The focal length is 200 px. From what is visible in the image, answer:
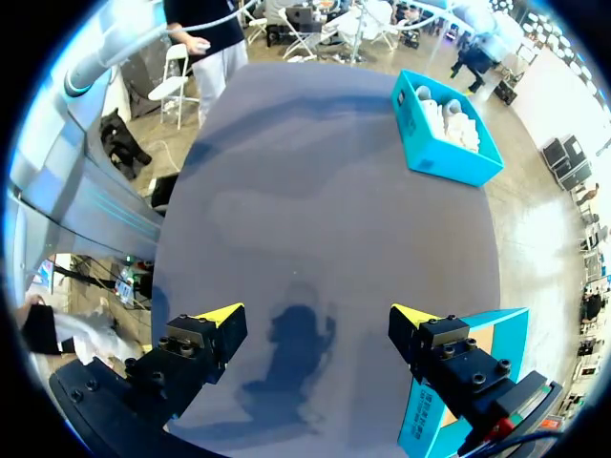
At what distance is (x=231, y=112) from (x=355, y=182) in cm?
47.3

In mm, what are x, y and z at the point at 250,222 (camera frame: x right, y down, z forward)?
(-151, -26, 428)

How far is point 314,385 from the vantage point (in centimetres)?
33.6

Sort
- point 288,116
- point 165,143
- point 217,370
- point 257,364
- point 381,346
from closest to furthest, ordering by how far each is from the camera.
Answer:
point 217,370, point 257,364, point 381,346, point 288,116, point 165,143

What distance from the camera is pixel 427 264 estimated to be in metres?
0.427

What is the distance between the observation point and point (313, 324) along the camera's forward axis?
376mm

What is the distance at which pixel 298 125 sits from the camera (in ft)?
1.706

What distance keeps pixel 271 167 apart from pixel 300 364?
456mm

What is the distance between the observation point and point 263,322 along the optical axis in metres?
0.370

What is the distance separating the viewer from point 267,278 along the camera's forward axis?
1.302ft

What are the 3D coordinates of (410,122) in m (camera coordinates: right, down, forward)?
(0.262, -0.323, 0.472)

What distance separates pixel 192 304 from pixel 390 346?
447mm

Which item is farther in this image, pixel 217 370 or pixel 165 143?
pixel 165 143

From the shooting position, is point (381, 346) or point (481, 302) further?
point (481, 302)

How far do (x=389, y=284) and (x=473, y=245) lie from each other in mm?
300

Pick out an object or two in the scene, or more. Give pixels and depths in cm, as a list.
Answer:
- table [318,315]: 38.3 cm
- shoebox [441,129]: 45.5 cm

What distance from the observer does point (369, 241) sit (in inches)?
17.08

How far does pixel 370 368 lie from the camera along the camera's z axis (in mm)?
353
